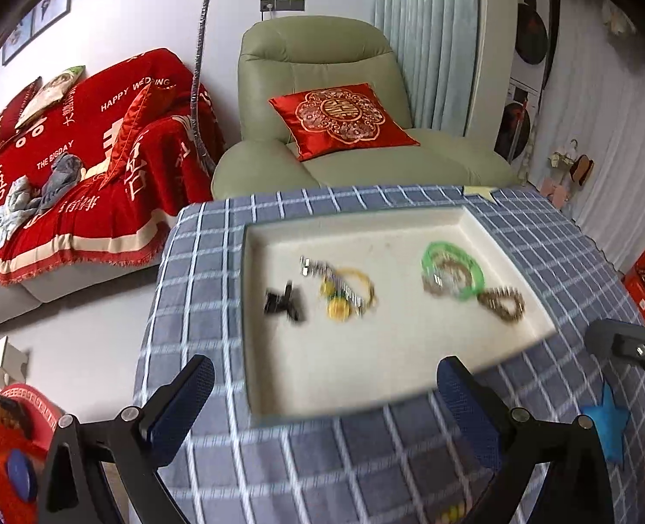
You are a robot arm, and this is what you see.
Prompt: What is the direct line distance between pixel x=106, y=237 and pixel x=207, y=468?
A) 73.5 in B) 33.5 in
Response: B

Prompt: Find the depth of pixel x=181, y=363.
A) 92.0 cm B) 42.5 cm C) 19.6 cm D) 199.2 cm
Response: C

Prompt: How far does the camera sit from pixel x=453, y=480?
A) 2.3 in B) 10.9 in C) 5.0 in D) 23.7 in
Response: C

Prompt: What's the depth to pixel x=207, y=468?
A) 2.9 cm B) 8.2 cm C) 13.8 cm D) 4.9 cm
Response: C

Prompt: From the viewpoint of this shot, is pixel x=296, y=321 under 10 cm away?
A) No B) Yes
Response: A

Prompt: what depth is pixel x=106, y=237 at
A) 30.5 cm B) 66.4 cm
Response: B

